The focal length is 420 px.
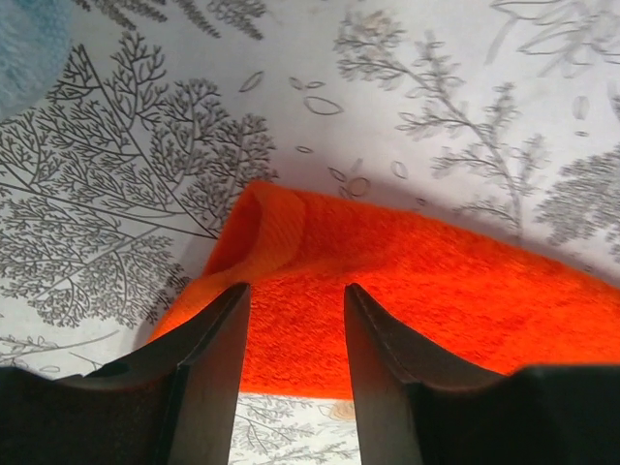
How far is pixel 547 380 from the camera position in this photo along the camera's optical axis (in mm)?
34

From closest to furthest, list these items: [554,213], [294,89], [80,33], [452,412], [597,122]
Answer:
1. [452,412]
2. [80,33]
3. [294,89]
4. [597,122]
5. [554,213]

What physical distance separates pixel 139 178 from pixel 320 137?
0.053 metres

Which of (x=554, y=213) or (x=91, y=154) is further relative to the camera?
(x=554, y=213)

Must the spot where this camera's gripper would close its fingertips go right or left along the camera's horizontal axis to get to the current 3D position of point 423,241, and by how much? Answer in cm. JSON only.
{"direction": "right", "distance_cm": 4.6}

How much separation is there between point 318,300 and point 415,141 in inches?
2.74

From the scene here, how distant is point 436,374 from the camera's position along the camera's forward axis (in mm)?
71

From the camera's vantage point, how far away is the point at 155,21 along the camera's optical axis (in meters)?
0.093

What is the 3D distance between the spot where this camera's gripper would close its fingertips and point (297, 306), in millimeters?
15

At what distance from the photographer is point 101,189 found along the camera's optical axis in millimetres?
118

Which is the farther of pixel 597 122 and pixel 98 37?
pixel 597 122

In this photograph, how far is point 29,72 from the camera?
0.072 meters

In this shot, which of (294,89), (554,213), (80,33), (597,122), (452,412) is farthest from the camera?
(554,213)

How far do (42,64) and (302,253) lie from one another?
8.7cm

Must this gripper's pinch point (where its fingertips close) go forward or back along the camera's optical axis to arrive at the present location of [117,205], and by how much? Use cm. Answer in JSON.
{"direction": "back", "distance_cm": 2.7}

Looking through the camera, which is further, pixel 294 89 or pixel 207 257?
pixel 207 257

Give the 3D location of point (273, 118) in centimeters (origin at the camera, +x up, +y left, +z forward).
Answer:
(3.1, 1.0, 11.5)

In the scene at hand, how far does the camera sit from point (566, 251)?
0.190 metres

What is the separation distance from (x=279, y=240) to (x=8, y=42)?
8.2 centimetres

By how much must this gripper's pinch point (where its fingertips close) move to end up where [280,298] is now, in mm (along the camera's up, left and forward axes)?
(-4, 6, 9)

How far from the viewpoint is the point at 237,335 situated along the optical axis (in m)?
0.117

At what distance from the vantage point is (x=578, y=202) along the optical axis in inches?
6.66

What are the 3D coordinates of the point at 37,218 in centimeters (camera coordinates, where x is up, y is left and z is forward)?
(0.4, 7.9, 11.9)

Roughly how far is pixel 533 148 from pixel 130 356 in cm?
14.0

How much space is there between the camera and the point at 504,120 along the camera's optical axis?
5.26 inches

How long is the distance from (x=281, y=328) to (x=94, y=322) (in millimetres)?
71

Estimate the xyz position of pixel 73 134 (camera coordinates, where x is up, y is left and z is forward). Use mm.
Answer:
(25, 61, 105)
